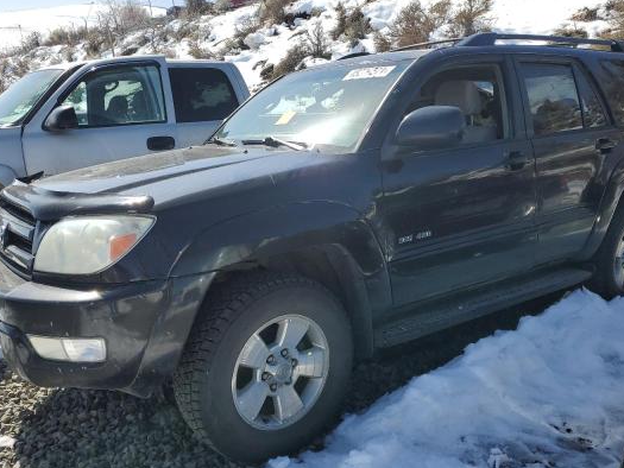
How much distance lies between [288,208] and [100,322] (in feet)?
2.90

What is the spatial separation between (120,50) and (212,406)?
98.3 ft

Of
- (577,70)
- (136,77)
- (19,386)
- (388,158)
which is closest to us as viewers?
(388,158)

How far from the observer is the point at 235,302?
248 centimetres

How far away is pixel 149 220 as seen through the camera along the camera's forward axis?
7.69 ft

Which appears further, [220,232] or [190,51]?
[190,51]

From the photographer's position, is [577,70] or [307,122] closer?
[307,122]

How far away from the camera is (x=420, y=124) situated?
2929 millimetres

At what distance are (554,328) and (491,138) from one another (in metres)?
1.25

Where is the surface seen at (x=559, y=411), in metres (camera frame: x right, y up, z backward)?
(1.23, -0.89, -2.96)

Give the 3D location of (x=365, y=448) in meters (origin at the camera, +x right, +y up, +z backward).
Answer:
(0.24, -0.94, -2.62)

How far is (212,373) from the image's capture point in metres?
2.42

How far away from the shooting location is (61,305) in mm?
2284

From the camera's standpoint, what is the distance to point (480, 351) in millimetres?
3369

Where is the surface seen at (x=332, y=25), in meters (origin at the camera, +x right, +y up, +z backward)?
(0.68, 6.99, -20.24)

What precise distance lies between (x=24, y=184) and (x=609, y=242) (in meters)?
3.81

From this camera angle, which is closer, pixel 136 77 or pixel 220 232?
pixel 220 232

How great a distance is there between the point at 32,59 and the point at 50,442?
34.6 m

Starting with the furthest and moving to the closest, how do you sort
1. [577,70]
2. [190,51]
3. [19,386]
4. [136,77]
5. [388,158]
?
[190,51], [136,77], [577,70], [19,386], [388,158]

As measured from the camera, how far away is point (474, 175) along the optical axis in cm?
329

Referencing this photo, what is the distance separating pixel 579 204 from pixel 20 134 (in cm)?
424

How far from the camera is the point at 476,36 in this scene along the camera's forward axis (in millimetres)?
3697

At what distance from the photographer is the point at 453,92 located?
3544 millimetres
